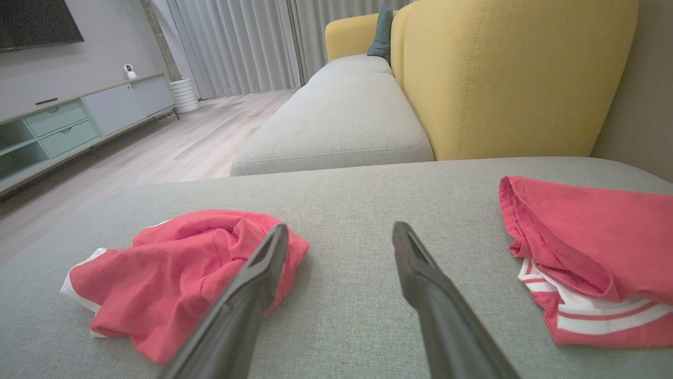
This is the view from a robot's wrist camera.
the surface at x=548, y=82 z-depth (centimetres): 46
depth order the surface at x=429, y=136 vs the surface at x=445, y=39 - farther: surface at x=429, y=136
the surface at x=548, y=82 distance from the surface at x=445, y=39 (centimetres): 23
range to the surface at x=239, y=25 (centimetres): 327
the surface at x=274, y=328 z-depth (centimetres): 24
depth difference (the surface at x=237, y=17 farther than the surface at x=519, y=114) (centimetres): 271
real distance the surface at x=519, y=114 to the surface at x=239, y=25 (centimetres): 388
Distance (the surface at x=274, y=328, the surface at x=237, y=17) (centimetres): 411
